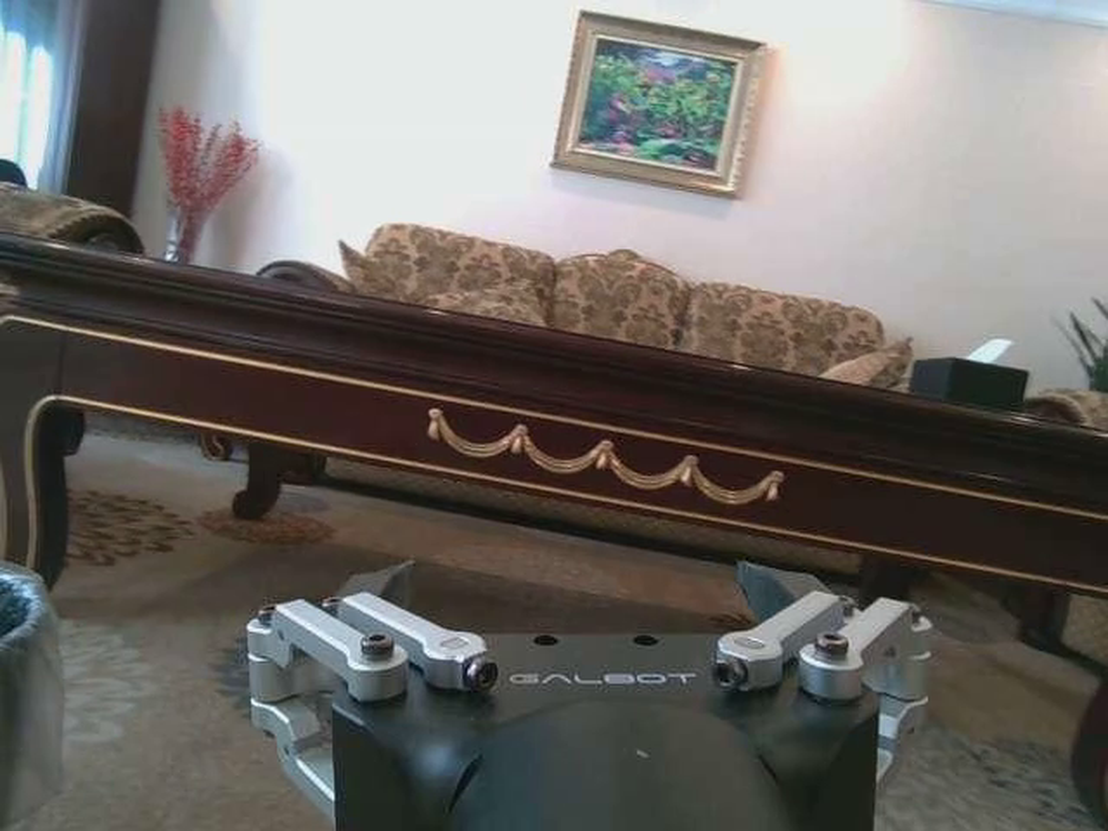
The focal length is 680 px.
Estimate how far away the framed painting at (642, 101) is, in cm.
286.5
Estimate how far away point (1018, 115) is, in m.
2.814
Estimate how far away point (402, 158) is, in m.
2.919
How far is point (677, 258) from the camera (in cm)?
290.0
